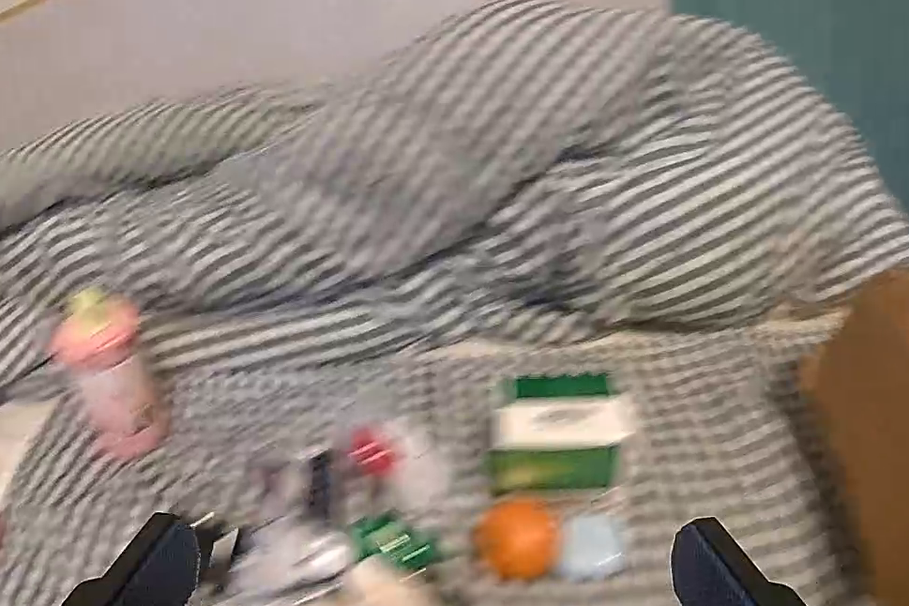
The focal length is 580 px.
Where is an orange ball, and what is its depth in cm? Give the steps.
Pixel: (521, 532)
Edges: (476, 538), (559, 538)
Size in the image = 559 - 476 = 83 px
Actual size: about 5.4 cm
Distance = focal length * actual size / size in the image = 580 * 5.4 / 83 = 37.7 cm
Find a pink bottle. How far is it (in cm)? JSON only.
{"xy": [93, 341], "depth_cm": 43.9}
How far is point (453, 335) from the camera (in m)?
0.603
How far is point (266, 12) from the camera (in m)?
1.142
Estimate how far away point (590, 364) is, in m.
0.552
